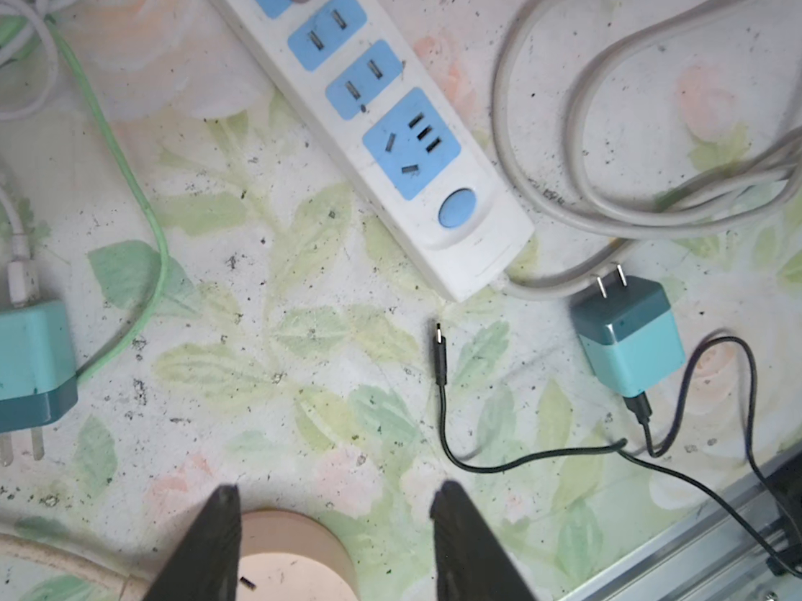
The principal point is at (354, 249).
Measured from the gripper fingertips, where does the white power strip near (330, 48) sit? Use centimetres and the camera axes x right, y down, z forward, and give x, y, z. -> -0.3, -12.4, 10.7
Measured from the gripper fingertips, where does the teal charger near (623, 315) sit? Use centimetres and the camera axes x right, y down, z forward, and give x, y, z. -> 14.3, -1.4, 14.9
